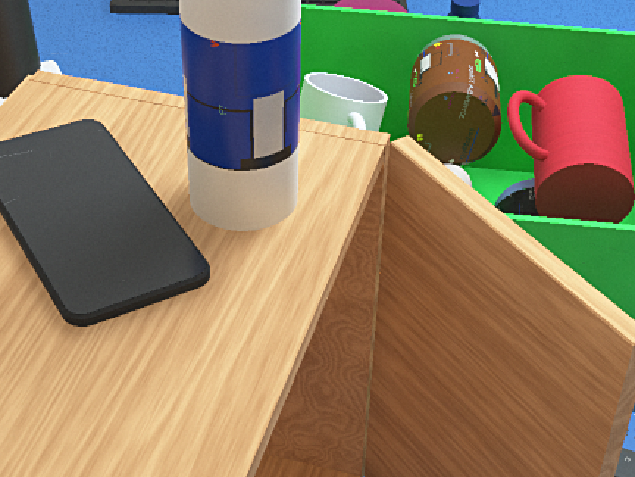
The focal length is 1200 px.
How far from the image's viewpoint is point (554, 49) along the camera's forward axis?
44.41 inches

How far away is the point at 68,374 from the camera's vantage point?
56.3 cm

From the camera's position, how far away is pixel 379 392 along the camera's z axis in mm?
839

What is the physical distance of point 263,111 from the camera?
1.971 ft

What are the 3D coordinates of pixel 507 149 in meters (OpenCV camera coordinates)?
(0.192, -0.090, 1.206)

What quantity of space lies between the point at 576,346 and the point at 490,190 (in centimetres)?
58.0

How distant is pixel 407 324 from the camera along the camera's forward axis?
0.772 meters

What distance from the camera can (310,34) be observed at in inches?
45.21

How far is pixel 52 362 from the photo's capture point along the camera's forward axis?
0.568m

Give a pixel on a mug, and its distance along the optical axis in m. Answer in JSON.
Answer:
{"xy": [576, 149], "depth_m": 0.966}

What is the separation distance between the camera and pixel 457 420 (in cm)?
76.0

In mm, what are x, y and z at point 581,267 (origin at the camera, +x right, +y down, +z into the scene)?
(201, 22, 913)
